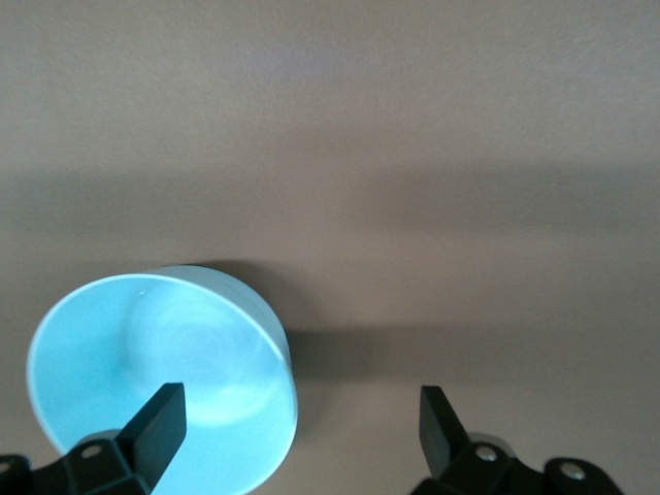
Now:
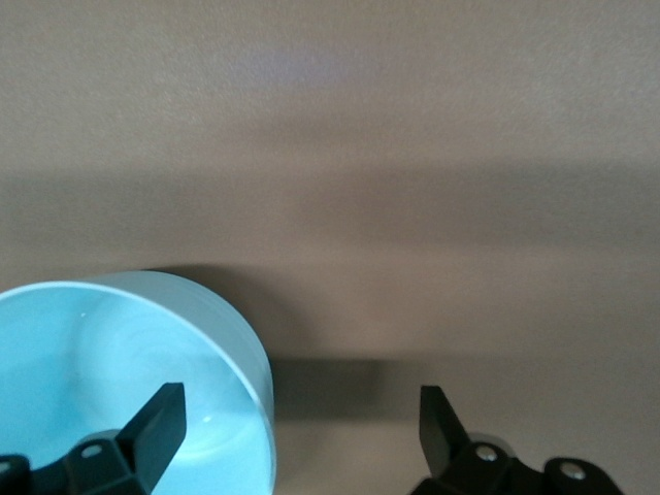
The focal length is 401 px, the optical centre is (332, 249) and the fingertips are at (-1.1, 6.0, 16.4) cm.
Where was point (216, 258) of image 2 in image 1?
[243, 253]
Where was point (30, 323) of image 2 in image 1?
[89, 311]
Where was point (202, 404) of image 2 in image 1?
[231, 375]
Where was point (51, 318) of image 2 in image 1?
[105, 305]
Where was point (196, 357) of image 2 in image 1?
[227, 336]
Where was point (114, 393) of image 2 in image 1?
[157, 366]
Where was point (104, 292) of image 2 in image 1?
[153, 280]
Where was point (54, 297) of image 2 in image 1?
[108, 289]
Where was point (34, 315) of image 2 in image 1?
[92, 304]
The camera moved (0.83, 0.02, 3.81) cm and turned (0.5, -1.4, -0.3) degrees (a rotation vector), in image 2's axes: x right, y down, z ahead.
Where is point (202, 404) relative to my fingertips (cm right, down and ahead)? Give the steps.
In image 1: (231, 375)
Lens distortion: small
With the camera's turn undone = (231, 375) rotated by (-0.5, 1.4, 0.3) degrees = (240, 378)
Parallax in x = 240 - 202 = 38 px
Pixels from centre = 240 - 332 = -92 px
Depth = (focal length * move right - pixels from centre * move ahead) / parallax = (401 * 0.83 - (-92) * 3.81) / 38 = (332.83 - (-350.52)) / 38 = 683.35 / 38 = 18.0 cm
Right of the camera ~ -5.9 cm
Down from the camera ~ 7.1 cm
From the fingertips = (right, down, depth) - fingertips = (-5.9, 7.1, 18.0) - (-1.1, 6.0, 16.4) = (-4.8, 1.1, 1.6) cm
Between the fingers? no
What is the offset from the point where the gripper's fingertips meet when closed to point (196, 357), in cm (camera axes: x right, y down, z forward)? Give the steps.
In image 1: (227, 336)
Lens distortion: small
With the camera's turn undone = (227, 336) rotated by (-0.5, 1.4, 0.3) degrees = (237, 339)
Parallax in x = 237 - 196 = 41 px
Pixels from centre = 237 - 332 = -95 px
Depth = (focal length * move right - pixels from centre * move ahead) / parallax = (401 * 0.83 - (-95) * 3.81) / 41 = (332.83 - (-361.95)) / 41 = 694.78 / 41 = 16.9 cm
Right of the camera = (x - centre x) * depth / focal length = (196 - 332) * 16.9 / 401 = -5.7 cm
Down from the camera = (y - centre y) * depth / focal length = (357 - 249) * 16.9 / 401 = 4.6 cm
From the fingertips = (right, down, depth) - fingertips = (-5.7, 4.6, 16.9) - (-1.1, 6.0, 16.4) = (-4.6, -1.4, 0.5) cm
Between the fingers? maybe
